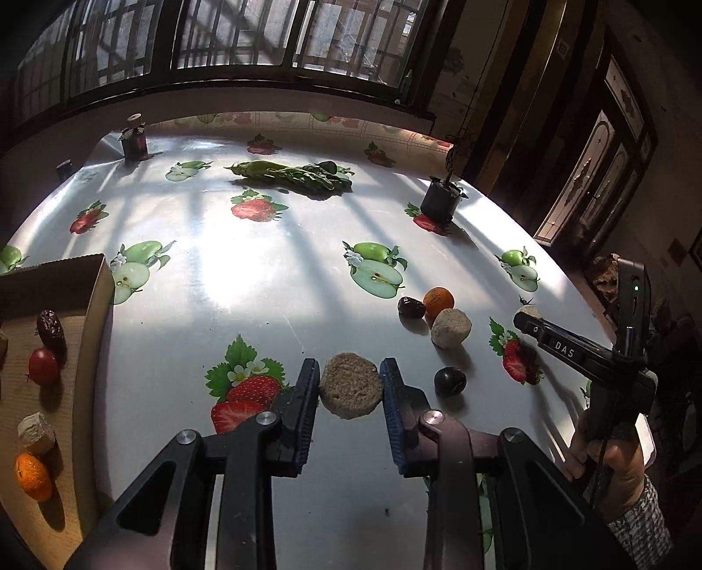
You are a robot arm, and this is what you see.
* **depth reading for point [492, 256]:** 16in.
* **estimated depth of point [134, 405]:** 5in.
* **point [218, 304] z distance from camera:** 8in.
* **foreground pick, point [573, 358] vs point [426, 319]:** Point [573, 358].
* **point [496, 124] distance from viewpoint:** 40in.
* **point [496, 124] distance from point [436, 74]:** 16in.
